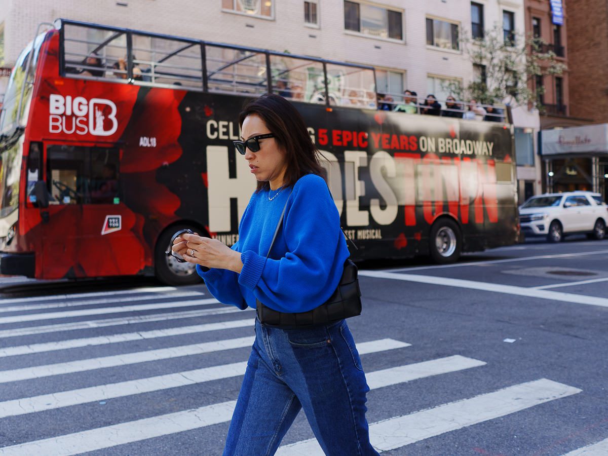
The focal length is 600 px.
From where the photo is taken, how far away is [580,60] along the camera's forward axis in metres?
41.4

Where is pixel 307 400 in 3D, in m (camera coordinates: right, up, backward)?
(0.01, -0.62, -2.17)

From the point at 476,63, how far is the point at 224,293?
3094cm

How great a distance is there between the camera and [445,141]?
15367 millimetres

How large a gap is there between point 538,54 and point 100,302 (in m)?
26.3

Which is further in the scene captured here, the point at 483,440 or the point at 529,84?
the point at 529,84

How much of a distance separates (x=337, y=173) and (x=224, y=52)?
3.55 m

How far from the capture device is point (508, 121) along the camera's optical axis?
669 inches

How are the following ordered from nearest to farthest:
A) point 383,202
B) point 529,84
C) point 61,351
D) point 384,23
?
point 61,351
point 383,202
point 384,23
point 529,84

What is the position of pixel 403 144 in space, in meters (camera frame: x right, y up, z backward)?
(2.40, 2.02, -14.55)

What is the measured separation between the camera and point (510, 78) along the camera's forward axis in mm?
30094

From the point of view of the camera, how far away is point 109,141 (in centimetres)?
1070

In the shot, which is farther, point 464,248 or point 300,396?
point 464,248

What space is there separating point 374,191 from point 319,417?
12.1m

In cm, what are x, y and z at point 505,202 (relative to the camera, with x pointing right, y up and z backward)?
(558, 69, -1670)

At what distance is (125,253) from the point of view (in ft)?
35.5

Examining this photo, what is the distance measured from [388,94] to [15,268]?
30.8ft

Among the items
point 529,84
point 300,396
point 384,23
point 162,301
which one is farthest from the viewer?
point 529,84

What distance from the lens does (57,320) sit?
8008 mm

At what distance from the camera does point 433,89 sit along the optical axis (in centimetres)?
2991

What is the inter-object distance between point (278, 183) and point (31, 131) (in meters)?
8.95

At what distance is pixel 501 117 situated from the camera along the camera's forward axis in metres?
16.9

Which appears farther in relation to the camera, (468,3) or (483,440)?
(468,3)
